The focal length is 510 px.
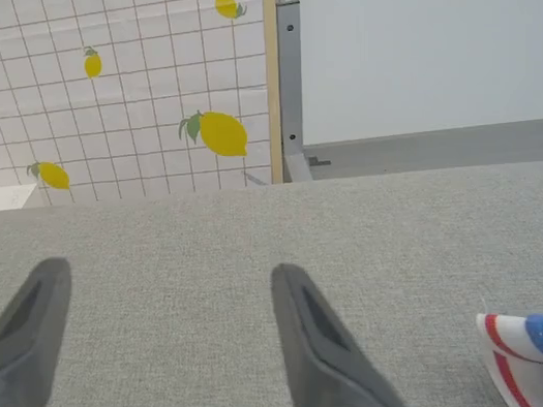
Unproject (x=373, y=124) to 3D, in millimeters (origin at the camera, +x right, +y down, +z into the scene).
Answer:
(205, -162, 1141)

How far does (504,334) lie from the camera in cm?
23.2

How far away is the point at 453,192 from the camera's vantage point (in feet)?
1.350

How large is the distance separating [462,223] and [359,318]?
0.123m

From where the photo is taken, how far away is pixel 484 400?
0.797 feet

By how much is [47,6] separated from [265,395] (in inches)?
30.40

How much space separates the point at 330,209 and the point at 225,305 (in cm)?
13.0

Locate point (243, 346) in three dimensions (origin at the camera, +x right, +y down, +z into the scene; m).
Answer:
(-0.014, 0.076, 0.270)

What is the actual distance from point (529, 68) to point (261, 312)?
99.9 cm

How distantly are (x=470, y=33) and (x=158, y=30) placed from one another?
0.589 m

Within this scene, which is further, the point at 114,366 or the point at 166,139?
the point at 166,139

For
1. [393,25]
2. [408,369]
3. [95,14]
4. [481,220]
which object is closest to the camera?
[408,369]

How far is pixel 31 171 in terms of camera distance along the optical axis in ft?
3.071

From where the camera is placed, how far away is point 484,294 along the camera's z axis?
30.3cm

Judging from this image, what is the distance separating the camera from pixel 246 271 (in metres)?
0.329

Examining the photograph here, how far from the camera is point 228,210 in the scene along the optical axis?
405mm

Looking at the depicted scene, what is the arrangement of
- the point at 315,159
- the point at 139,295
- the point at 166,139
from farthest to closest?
the point at 315,159
the point at 166,139
the point at 139,295

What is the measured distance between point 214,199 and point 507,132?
92.2cm

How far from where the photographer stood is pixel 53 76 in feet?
2.777

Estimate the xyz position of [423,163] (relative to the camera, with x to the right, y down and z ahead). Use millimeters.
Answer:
(316, -83, 1198)

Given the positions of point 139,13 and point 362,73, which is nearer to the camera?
point 139,13

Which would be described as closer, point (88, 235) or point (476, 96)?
point (88, 235)

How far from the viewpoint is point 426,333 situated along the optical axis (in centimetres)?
27.8
